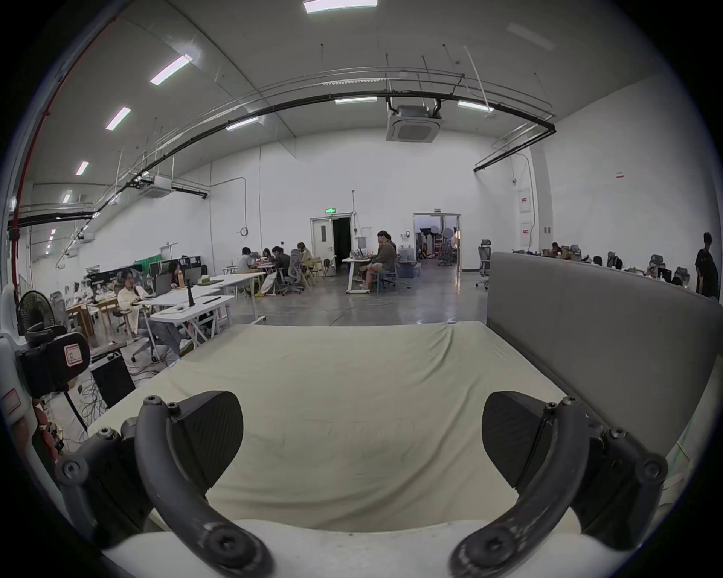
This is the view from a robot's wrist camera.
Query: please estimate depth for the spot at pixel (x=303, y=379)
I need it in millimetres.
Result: roughly 882 millimetres
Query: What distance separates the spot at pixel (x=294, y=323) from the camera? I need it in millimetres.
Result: roughly 3031 millimetres
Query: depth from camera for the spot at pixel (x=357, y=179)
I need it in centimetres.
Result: roughly 669.9 centimetres
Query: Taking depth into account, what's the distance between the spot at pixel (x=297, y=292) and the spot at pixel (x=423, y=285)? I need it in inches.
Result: roughly 124.3 inches
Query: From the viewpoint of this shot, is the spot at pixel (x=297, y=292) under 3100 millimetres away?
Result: no
